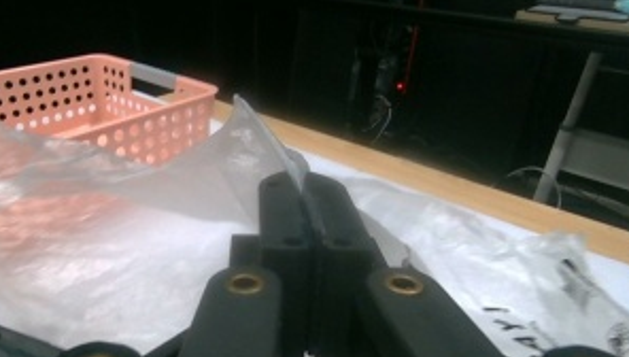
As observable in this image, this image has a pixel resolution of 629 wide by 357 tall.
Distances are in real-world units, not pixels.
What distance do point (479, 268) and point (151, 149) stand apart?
0.275 metres

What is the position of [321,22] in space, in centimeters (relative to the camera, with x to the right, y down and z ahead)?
(1.9, -54.5, 165.0)

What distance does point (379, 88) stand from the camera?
2.037 meters

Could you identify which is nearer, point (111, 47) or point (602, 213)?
point (111, 47)

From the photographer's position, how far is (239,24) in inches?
59.11

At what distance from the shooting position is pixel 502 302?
0.302 m

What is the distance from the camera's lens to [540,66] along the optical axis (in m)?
1.607

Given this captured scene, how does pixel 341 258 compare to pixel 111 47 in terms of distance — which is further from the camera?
pixel 111 47

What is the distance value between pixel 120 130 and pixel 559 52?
60.82 inches

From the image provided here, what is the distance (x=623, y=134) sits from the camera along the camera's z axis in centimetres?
148.5

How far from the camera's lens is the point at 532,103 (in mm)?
1651

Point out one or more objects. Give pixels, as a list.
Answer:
- film [258, 143]

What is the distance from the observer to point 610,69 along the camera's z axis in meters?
1.448

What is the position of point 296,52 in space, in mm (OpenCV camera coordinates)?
(-70, -446, 1656)

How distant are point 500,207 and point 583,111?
125.9 cm

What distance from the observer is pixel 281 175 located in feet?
0.399

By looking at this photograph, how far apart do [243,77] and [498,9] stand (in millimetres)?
995

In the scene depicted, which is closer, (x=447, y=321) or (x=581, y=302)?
(x=447, y=321)
